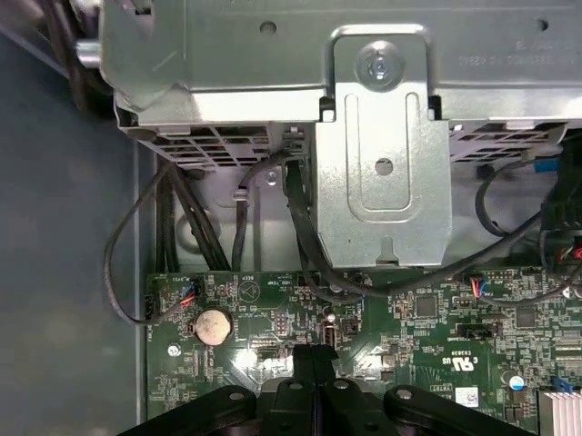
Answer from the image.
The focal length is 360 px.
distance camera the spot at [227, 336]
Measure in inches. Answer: About 8.1 inches.
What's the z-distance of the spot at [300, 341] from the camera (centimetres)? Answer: Its depth is about 20.8 centimetres.
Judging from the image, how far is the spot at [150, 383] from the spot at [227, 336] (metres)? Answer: I'd say 0.054 metres.
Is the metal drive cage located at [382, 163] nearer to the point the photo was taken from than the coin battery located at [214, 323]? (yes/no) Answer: yes
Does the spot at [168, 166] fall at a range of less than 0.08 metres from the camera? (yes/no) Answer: no
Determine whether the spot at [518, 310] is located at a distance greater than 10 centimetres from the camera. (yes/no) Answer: yes
